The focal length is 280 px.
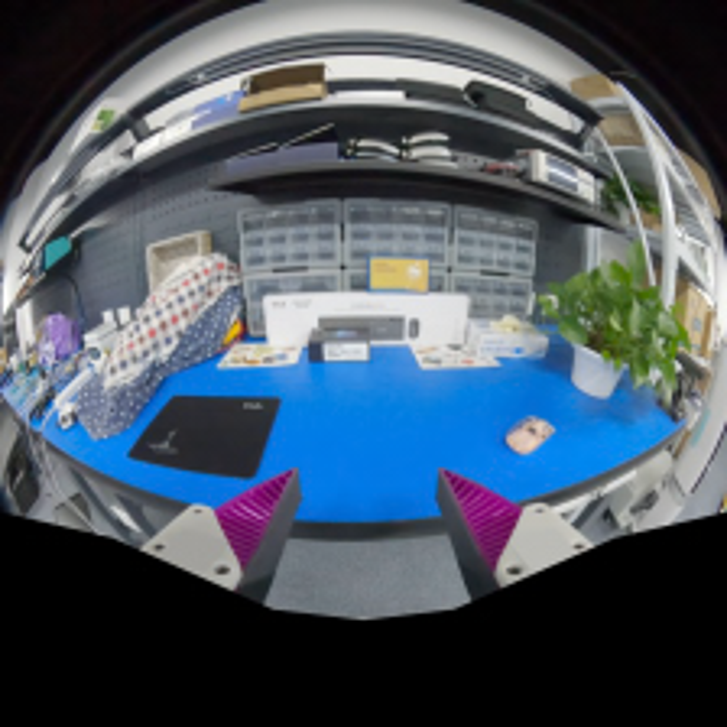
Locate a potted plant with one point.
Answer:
(611,319)

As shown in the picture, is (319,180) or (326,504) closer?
(326,504)

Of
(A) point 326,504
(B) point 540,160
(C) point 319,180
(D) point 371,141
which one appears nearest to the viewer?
(A) point 326,504

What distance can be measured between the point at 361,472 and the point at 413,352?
1.363 ft

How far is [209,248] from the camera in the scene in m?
0.807

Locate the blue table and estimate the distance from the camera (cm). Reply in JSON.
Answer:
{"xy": [391, 423], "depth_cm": 46.0}

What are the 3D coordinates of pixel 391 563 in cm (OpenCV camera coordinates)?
(10.6, 79.2, 91.1)

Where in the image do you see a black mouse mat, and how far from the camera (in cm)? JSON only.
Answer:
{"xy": [209, 433], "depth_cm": 41.9}

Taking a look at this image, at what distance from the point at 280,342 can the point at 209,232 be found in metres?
0.502

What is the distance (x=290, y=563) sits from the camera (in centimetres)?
90.1

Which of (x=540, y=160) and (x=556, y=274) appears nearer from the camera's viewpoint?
(x=540, y=160)

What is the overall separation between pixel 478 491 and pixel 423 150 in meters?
0.757

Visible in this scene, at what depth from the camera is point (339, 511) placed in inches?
12.01

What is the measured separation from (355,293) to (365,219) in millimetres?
202

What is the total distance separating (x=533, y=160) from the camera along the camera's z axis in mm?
450

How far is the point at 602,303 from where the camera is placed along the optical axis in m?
0.474

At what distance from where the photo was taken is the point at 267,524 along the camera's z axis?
3.75 inches

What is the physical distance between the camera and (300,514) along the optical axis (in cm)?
29.8

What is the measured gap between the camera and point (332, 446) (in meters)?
0.411

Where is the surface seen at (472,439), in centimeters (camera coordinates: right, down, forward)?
(17.0, 12.1, 41.3)
